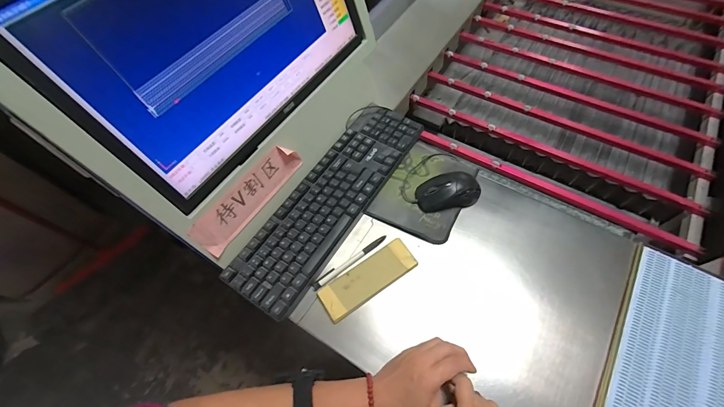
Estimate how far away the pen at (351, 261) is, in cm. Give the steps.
Edges: (313, 287), (386, 237)
True size across the view ~ 13.8 cm
Size in pixels = sqrt((386 - 313)**2 + (287 - 237)**2) = 88 px
Focal length ~ 320 px
Depth = focal length * true size / size in pixels = 320 * 13.8 / 88 = 50.2 cm
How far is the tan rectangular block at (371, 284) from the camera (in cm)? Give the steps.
Edges: (324, 308), (409, 251)
True size across the view ~ 15.5 cm
Size in pixels = sqrt((409 - 324)**2 + (308 - 251)**2) = 102 px
Depth = focal length * true size / size in pixels = 320 * 15.5 / 102 = 48.6 cm
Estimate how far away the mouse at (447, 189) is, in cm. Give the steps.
Edges: (414, 196), (480, 186)
True size across the view ~ 11.2 cm
Size in pixels = sqrt((480 - 414)**2 + (196 - 186)**2) = 67 px
Depth = focal length * true size / size in pixels = 320 * 11.2 / 67 = 53.5 cm
